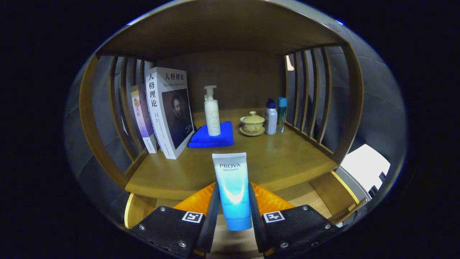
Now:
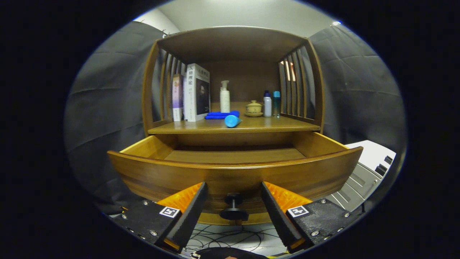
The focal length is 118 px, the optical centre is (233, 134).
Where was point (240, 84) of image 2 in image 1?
[231, 84]
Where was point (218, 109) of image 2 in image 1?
[204, 124]
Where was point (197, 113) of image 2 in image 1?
[176, 145]
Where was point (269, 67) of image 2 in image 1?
[271, 60]
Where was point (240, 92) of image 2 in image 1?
[232, 96]
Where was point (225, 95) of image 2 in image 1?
[212, 109]
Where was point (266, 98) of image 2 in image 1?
[270, 111]
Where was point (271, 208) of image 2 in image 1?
on the gripper
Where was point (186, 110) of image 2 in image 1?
[159, 143]
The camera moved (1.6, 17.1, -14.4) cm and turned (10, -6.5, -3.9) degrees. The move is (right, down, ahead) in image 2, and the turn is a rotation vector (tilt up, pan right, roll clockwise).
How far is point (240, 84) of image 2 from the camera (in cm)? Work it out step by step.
In image 1: (231, 84)
Lens distortion: too large to triangulate
Depth by eye ≈ 58.6 cm
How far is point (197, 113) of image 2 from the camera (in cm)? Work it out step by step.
In image 1: (176, 145)
Lens distortion: too large to triangulate
Depth by eye ≈ 43.8 cm
